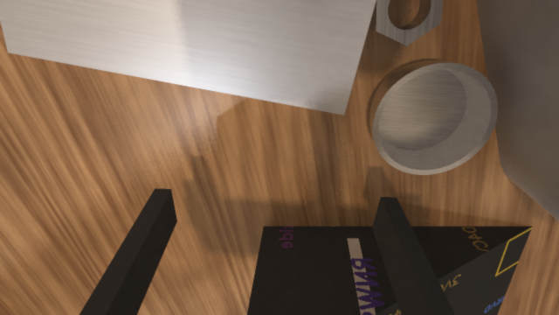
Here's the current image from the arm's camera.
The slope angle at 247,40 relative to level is 0 deg.
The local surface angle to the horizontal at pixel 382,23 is 0 deg.
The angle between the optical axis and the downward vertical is 27 deg.
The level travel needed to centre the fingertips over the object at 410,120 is 7.7 centimetres.
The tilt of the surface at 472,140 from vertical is 3 deg.
